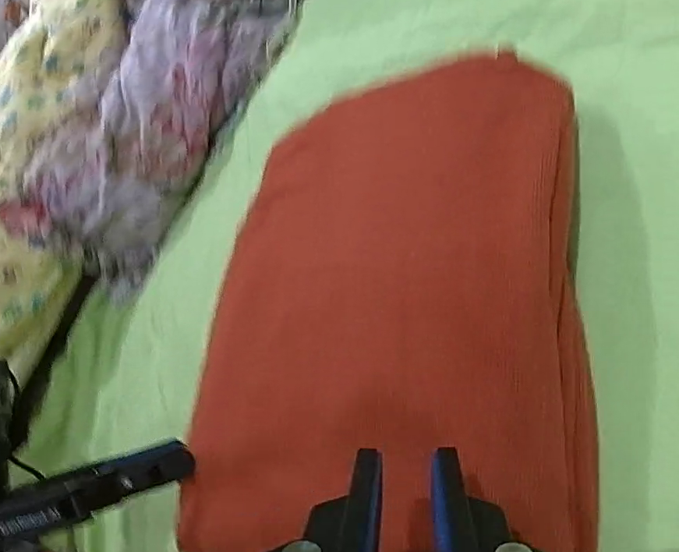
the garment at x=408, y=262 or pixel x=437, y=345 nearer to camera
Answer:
Pixel x=437, y=345
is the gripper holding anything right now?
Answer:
it doesn't look like it, its jaws are open with nothing clearly gripped between them.
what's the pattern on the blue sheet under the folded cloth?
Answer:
the sheet is actually light green rather than blue, and it looks plain.
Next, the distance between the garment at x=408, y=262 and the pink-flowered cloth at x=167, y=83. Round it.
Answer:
0.47m
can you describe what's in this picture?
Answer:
a folded rusty-red ribbed cloth lies on a light green sheet, with black gripper jaws at the bottom of the view. crumpled fabrics, one yellow with a print and one purplish with pink flowers, are bunched up at the upper left. a black bar-like object pokes in from the lower left.
